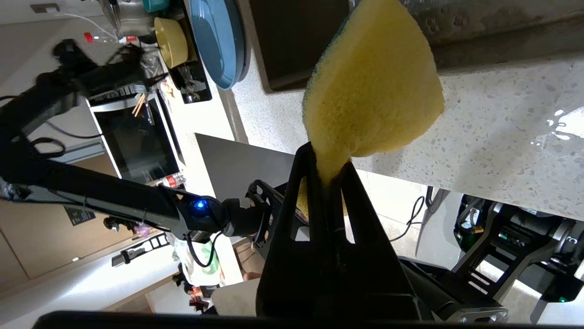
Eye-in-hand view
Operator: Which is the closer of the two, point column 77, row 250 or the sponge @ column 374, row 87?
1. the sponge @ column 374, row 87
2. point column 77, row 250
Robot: 1
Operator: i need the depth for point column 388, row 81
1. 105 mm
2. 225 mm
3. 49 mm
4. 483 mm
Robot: 1
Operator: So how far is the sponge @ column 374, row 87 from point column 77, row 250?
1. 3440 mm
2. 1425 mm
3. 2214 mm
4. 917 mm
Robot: 1
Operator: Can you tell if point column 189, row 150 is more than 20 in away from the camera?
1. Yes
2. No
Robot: 1
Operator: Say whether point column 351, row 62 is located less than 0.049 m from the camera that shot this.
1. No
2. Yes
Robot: 1
